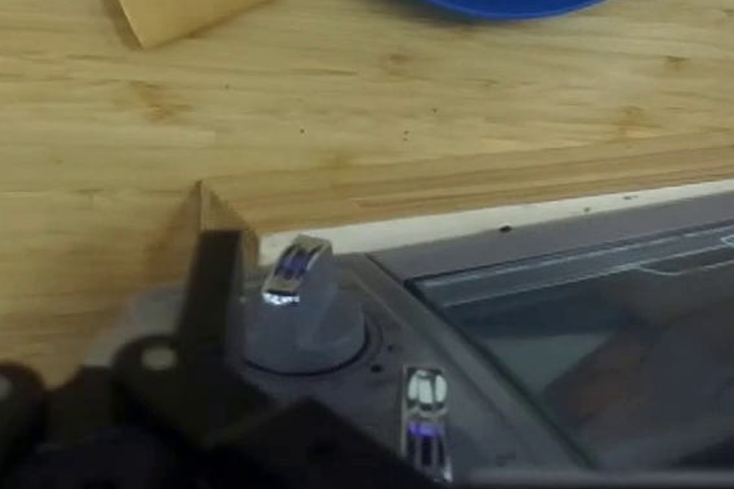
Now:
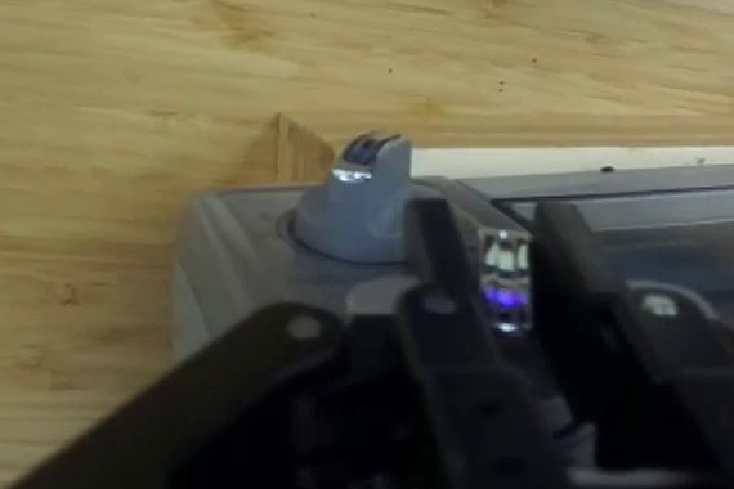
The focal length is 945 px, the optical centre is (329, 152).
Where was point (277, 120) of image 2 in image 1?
[198, 188]
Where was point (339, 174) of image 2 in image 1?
[268, 297]
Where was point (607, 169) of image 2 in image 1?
[505, 228]
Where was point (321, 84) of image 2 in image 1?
[238, 149]
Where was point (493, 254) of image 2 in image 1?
[414, 386]
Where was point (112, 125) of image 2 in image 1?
[40, 206]
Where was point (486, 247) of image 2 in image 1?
[407, 379]
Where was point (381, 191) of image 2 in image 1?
[307, 307]
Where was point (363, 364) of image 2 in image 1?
on the gripper
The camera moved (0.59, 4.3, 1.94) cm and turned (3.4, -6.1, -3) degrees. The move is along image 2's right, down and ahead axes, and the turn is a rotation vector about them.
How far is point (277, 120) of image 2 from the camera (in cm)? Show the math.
In image 1: (198, 188)
Lens distortion: small
Without the rotation = (198, 188) rotated by (-3.4, 6.1, 3) degrees = (296, 240)
Shift in y = 240 - 120 = 120 px
Pixels from centre = 240 - 152 = 88 px
Depth = (focal length * move down - pixels from centre * move ahead) / shift = (945 * 4.3 - 88 * 1.94) / 120 = (4063.5 - 170.72) / 120 = 3892.78 / 120 = 32.4 cm
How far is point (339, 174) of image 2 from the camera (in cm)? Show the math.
In image 1: (268, 297)
Lens distortion: small
Without the rotation = (268, 297) rotated by (-3.4, 6.1, 3) degrees = (360, 354)
Shift in y = 354 - 174 = 180 px
Pixels from centre = 354 - 152 = 202 px
Depth = (focal length * move down - pixels from centre * move ahead) / shift = (945 * 4.3 - 202 * 1.94) / 180 = (4063.5 - 391.88) / 180 = 3671.62 / 180 = 20.4 cm
